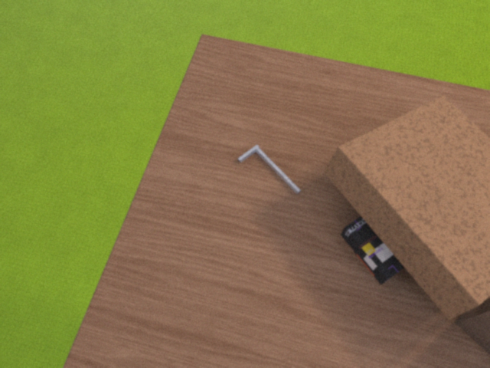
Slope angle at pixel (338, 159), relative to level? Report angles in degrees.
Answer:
77
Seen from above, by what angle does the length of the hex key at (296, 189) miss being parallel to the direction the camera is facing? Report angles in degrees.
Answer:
39
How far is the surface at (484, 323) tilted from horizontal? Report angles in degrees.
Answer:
90
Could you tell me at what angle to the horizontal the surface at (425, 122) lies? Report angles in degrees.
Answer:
13
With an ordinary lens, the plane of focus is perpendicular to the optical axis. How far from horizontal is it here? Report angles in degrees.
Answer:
26
